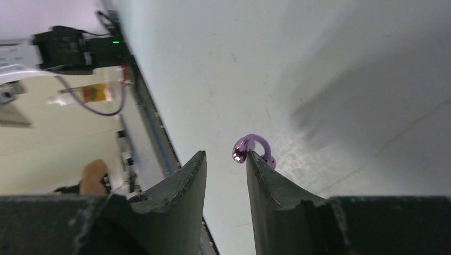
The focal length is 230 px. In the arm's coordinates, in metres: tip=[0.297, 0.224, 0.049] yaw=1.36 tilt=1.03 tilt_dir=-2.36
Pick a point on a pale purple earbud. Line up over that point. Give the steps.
Pale purple earbud: pixel (244, 145)
Spot straight below the gripper: (271, 138)
Offset right in the image ≈ 0.009 m (measured parallel to the ground, though from here the point appears left of the landing spot)
Offset up in the image ≈ 0.008 m (measured parallel to the ground, though from here the point appears below the landing spot)
Image right, in the arm's axes = (cos(yaw), sin(yaw)) = (cos(1.36), sin(1.36)) = (0.209, 0.978)
Image up, in the arm's axes = (-sin(yaw), cos(yaw)) = (-0.978, 0.209)
Move = offset right × image right + offset up × image up = 0.009 × (0.209, 0.978) + 0.008 × (-0.978, 0.209) = (-0.006, 0.010) m
Goal = tip + move = (0.297, 0.224) + (-0.006, 0.010) = (0.291, 0.234) m
Distance to move = √((-0.006)² + 0.010²) = 0.012 m
Lined up to begin with (within 0.02 m)? 0.012 < 0.02, so yes
